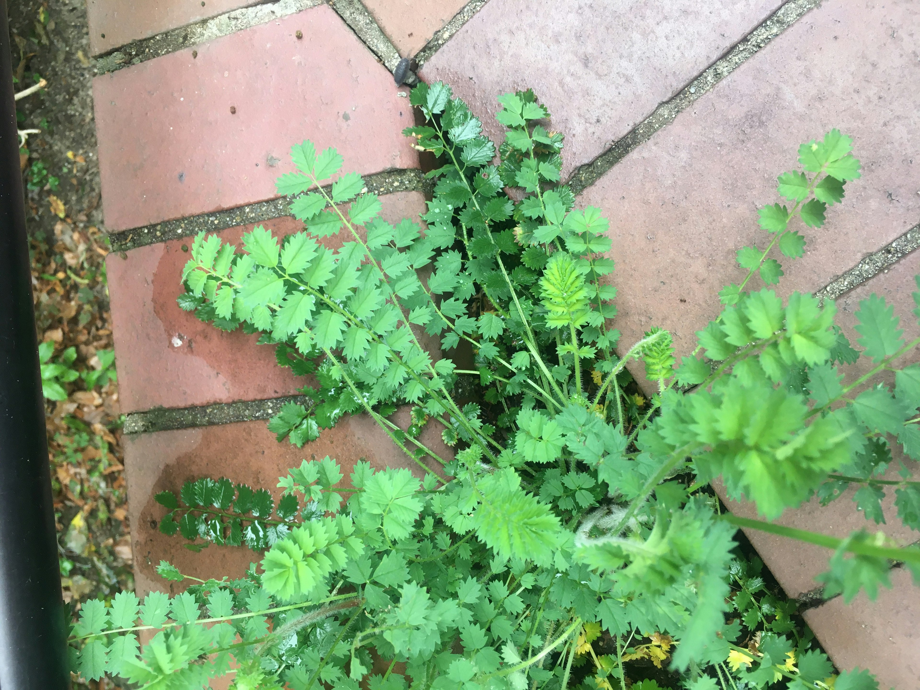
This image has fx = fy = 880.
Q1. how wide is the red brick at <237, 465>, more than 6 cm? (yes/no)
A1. yes

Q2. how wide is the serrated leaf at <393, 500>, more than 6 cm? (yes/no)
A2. no

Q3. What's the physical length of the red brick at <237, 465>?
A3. about 22.3 cm

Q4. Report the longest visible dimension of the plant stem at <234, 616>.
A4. about 15.0 cm

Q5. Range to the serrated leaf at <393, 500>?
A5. about 46.8 cm

